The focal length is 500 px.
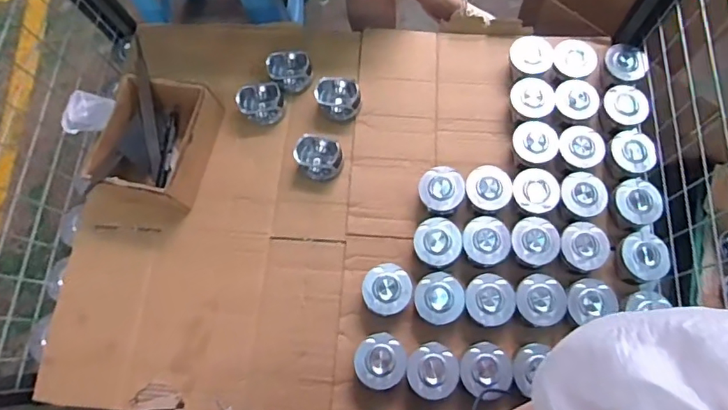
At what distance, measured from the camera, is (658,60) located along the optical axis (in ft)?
2.707

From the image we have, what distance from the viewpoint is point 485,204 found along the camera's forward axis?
0.788 metres

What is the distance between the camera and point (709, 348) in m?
0.219

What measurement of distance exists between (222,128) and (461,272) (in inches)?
19.31

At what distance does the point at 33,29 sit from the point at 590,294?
1.658m

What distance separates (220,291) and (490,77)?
60.8 cm

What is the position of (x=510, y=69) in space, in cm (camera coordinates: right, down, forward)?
(26.9, -24.9, 89.5)

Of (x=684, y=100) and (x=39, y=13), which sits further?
(x=39, y=13)

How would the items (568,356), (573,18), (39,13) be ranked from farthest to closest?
(39,13) > (573,18) > (568,356)

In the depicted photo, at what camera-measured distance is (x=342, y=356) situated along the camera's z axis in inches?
30.66

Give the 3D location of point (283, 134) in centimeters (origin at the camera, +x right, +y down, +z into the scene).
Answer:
(-14.1, -12.8, 90.6)

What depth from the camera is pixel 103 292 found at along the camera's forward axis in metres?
0.855

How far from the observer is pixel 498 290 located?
0.752 m

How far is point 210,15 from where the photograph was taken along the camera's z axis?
149.5 cm

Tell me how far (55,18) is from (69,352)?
108.2 centimetres

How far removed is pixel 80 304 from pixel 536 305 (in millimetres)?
714

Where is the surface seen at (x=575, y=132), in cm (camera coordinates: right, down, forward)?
(35.5, -12.2, 81.6)

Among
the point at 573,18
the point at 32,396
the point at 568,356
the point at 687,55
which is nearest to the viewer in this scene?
the point at 568,356

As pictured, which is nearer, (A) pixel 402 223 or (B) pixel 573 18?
(A) pixel 402 223

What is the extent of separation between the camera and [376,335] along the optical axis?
0.753m

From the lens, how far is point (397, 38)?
957mm

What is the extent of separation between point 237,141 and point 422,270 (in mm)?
400

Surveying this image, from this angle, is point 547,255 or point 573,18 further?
point 573,18
